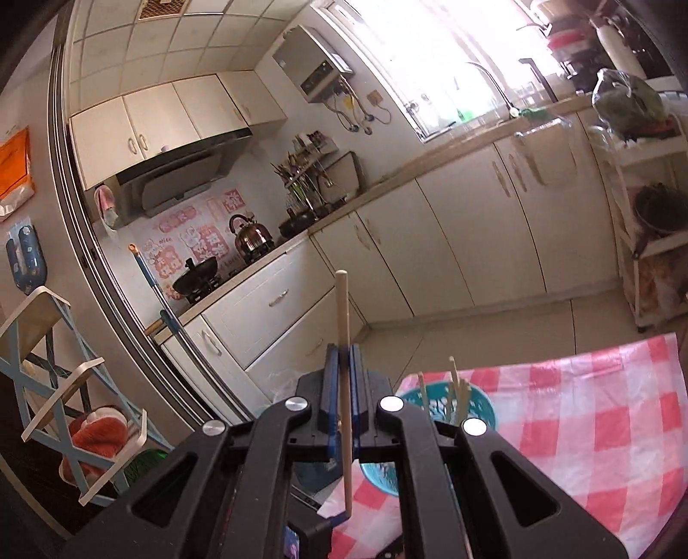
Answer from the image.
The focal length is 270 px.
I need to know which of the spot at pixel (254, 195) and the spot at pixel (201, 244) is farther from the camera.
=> The spot at pixel (254, 195)
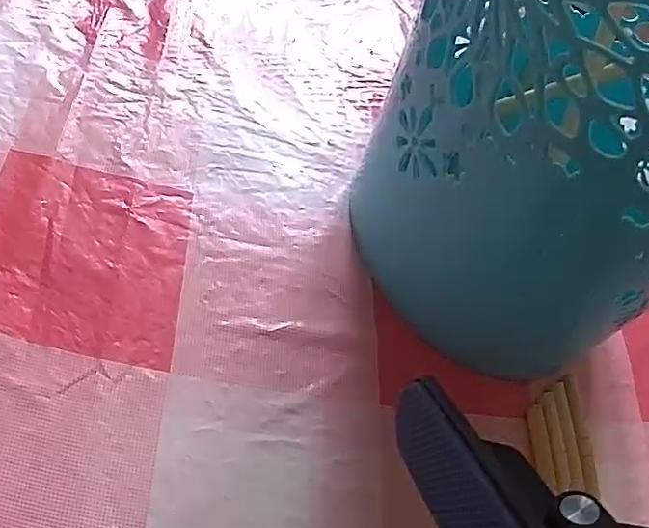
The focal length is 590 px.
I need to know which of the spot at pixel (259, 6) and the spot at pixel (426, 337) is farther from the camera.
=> The spot at pixel (259, 6)
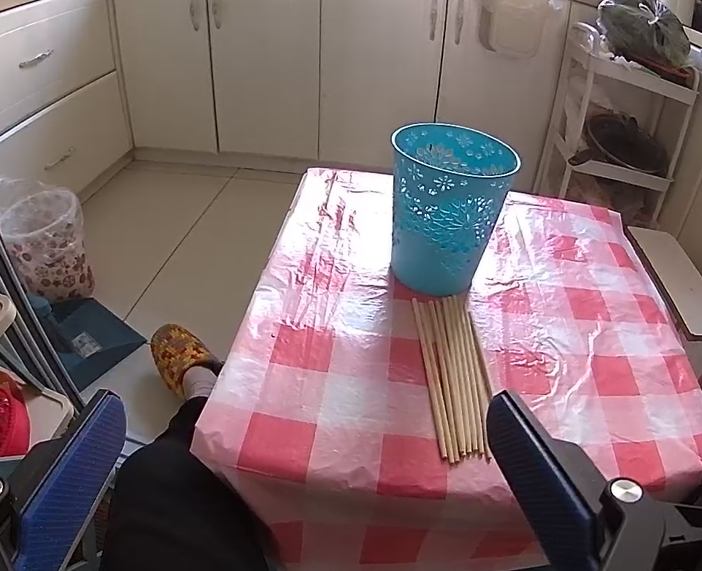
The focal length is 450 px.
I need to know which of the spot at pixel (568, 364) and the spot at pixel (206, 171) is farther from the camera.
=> The spot at pixel (206, 171)
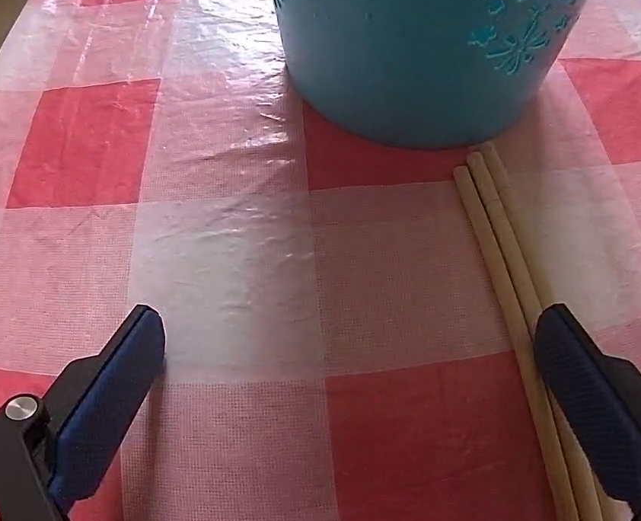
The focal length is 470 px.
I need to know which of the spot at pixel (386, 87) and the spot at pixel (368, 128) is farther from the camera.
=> The spot at pixel (368, 128)
